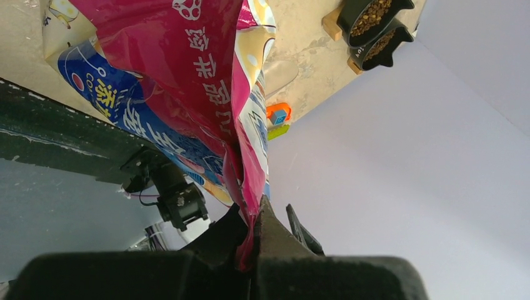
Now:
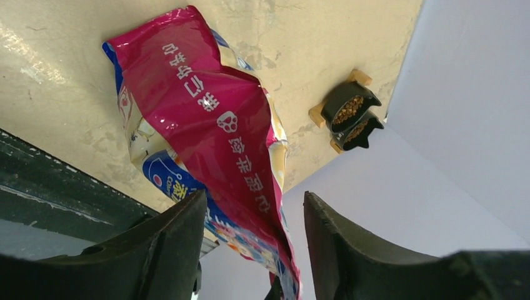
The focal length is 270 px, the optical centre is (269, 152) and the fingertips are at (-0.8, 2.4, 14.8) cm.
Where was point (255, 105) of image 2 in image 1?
out of view
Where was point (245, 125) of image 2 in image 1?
[212, 12]
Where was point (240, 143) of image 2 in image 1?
[204, 36]
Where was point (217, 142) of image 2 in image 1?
[167, 29]
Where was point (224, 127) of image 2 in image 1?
[181, 10]
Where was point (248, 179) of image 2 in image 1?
[209, 87]
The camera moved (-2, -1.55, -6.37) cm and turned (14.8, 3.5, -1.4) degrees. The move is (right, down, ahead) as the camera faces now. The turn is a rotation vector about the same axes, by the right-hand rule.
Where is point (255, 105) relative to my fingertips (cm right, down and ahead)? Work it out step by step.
In image 1: out of view, so can't triangulate
Depth ≈ 20.9 cm
Right of the camera = (x − centre x) × depth / focal length = (255 − 269) × 20.9 / 270 = -1.1 cm
Down from the camera = (y − centre y) × depth / focal length = (105 − 152) × 20.9 / 270 = -3.6 cm
Offset = (right, down, depth) − fingertips = (-1.1, -3.6, 20.9) − (-0.8, 2.4, 14.8) = (-0.3, -6.0, 6.1) cm
Would closing now pinch that exact spot? no
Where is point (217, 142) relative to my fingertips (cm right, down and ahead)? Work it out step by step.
In image 1: (167, 29)
Lens distortion: small
Corrected for the turn = (167, 29) rotated by (-14.8, -3.5, 1.4) degrees = (159, 102)
Disparity in x = 159 − 217 = -58 px
Pixels from centre = 159 − 269 = -110 px
Depth = (focal length × move right − pixels from centre × move ahead) / disparity = (270 × (-2) − (-110) × (-6.37)) / (-58) = (-540 − 700.7) / (-58) = -1240.7 / (-58) = 21.4 cm
Right of the camera = (x − centre x) × depth / focal length = (217 − 269) × 21.4 / 270 = -4.1 cm
Down from the camera = (y − centre y) × depth / focal length = (142 − 152) × 21.4 / 270 = -0.8 cm
Offset = (right, down, depth) − fingertips = (-4.1, -0.8, 21.4) − (-0.8, 2.4, 14.8) = (-3.3, -3.2, 6.6) cm
Would closing now pinch that exact spot? no
